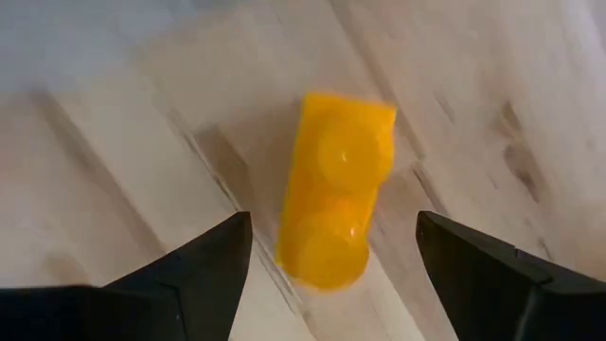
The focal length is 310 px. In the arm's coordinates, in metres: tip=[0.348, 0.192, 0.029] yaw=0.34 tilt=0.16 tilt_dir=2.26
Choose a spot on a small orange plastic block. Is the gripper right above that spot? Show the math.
Small orange plastic block: at (344, 145)
Where the gripper would land: (338, 223)
Offset right in the image ~ 0.001 m
Offset up in the image ~ 0.029 m
Image right, in the arm's axes = (cos(yaw), sin(yaw)) = (cos(0.34), sin(0.34)) = (0.943, 0.333)
Image up, in the arm's axes = (-sin(yaw), cos(yaw)) = (-0.333, 0.943)
Move = offset right * image right + offset up * image up = 0.001 * (0.943, 0.333) + 0.029 * (-0.333, 0.943) = (-0.009, 0.028) m
New position = tip + move = (0.348, 0.192) + (-0.009, 0.028) = (0.339, 0.220) m
Length of the move = sqrt((-0.009)**2 + 0.028**2) = 0.029 m
Lined up (within 0.02 m)? 0.029 >= 0.02, so no
